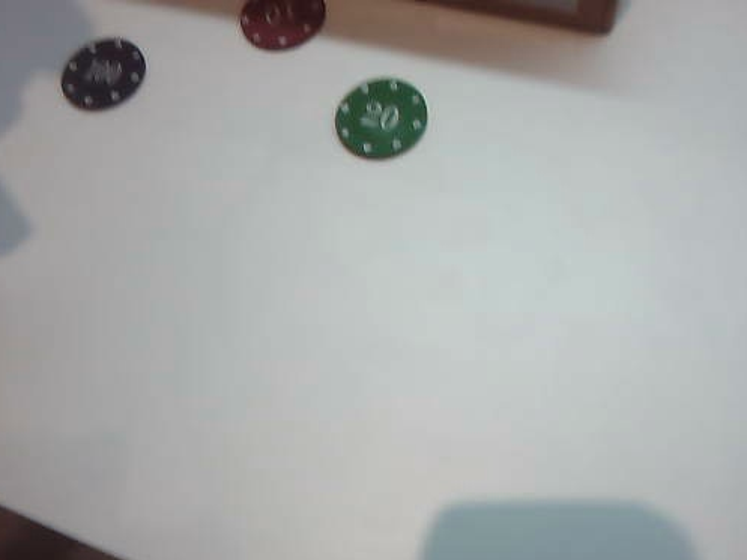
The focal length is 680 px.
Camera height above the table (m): 0.24
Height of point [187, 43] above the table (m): 0.00
